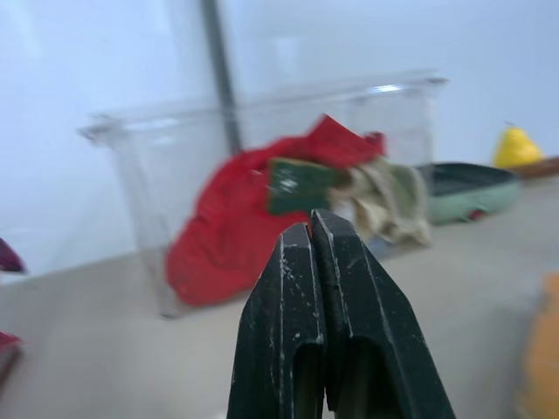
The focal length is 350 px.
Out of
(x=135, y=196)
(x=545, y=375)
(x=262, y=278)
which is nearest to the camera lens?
(x=262, y=278)

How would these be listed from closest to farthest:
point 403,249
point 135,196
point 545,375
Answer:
point 545,375, point 135,196, point 403,249

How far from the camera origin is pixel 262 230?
1.043 feet

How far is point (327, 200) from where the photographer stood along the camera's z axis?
1.099 feet

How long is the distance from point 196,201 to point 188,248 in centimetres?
4.3

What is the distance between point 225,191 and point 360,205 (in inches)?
5.47

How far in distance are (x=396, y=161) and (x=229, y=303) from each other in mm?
225

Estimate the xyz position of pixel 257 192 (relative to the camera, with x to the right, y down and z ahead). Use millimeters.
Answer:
(-20, -16, 314)

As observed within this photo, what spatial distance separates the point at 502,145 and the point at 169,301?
0.601m

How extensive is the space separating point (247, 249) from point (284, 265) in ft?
0.820

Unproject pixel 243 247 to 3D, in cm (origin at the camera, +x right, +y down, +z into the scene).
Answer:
(-3.3, 3.4, 31.5)

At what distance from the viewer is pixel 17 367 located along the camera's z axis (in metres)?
0.271

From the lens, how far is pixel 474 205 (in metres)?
0.421

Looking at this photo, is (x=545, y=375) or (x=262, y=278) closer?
(x=262, y=278)

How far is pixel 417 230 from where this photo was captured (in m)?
0.376

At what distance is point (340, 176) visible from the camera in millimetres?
336

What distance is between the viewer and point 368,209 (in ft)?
1.171

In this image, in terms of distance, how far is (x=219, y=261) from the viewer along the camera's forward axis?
31.1cm

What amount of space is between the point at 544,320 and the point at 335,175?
197 mm

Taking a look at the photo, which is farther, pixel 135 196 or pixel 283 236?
pixel 135 196

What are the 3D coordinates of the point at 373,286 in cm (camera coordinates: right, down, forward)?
(1.7, 1.4, 6.4)

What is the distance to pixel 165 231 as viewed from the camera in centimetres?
29.9
